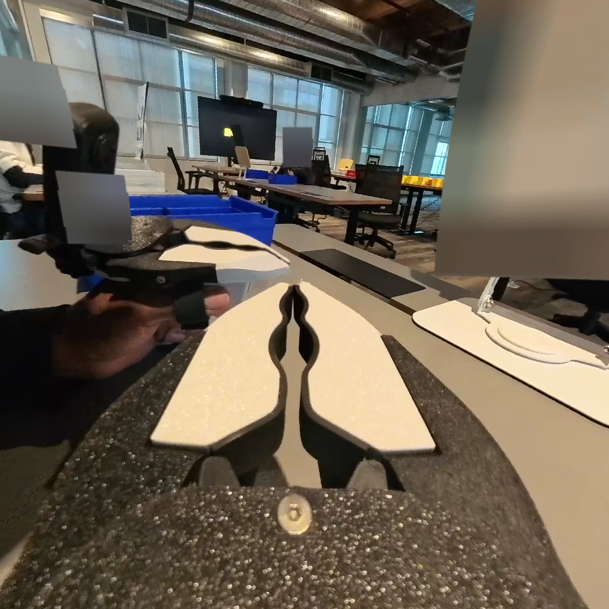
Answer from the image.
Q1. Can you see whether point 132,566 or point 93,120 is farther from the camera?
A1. point 93,120

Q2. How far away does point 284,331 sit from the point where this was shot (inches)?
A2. about 4.1 inches

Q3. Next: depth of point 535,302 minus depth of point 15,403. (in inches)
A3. about 99.0 inches

